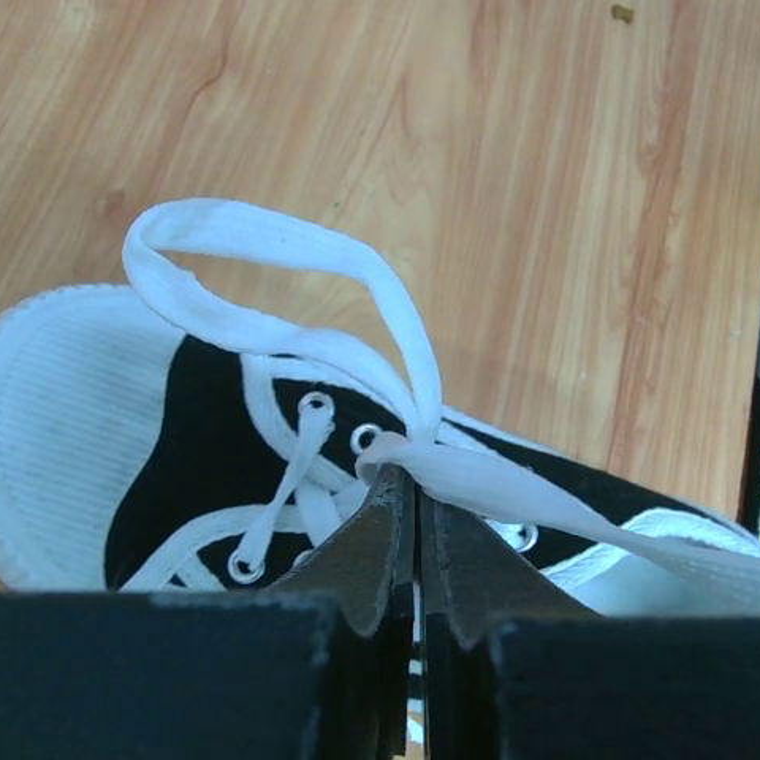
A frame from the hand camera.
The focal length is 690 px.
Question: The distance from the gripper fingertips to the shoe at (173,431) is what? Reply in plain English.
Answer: approx 0.063 m

